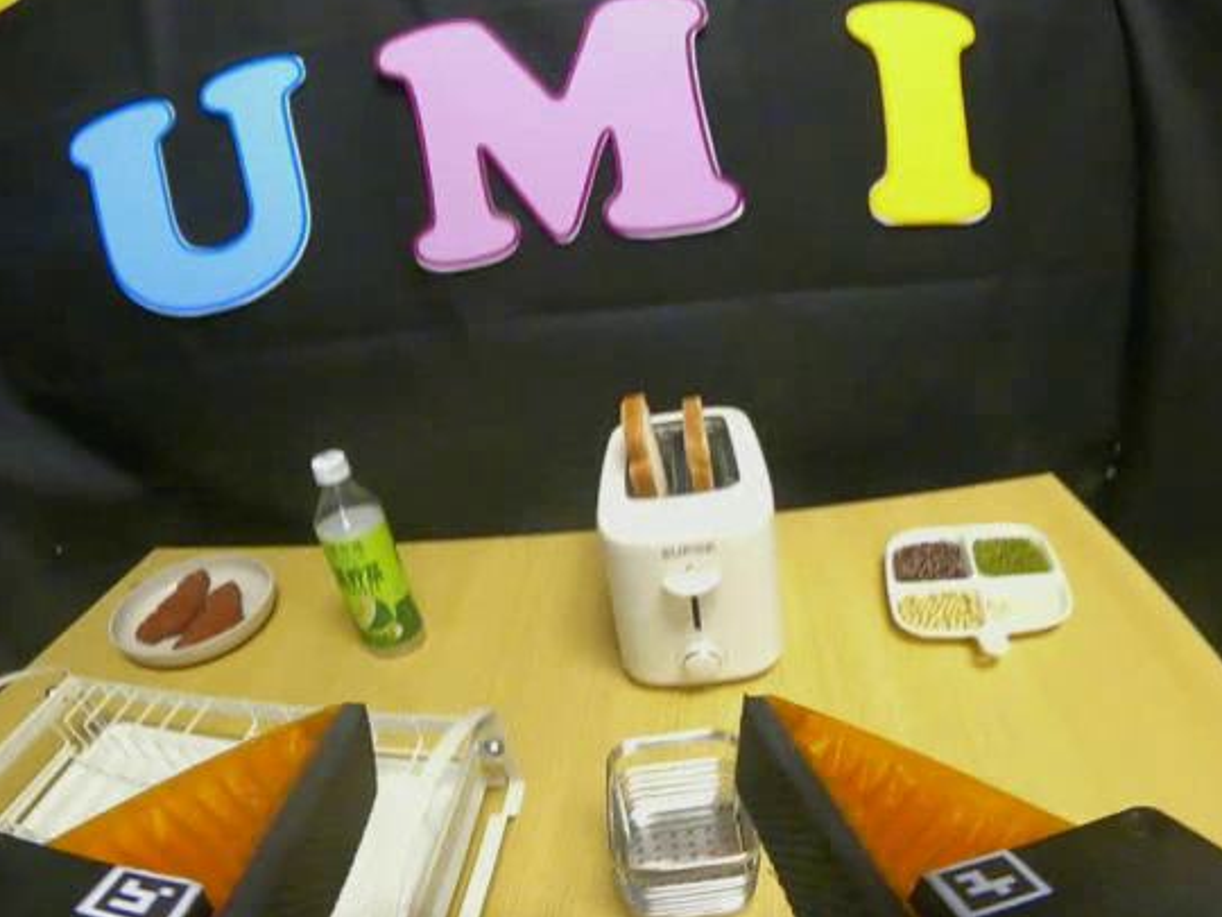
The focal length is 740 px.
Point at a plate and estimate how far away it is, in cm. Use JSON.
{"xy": [234, 569], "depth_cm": 75.5}
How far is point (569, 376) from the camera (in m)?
0.80
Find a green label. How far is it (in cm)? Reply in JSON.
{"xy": [365, 558], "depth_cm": 57.1}
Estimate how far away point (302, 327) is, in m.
0.79
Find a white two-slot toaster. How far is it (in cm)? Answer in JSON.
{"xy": [686, 540], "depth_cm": 46.5}
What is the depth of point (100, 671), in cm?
61.3
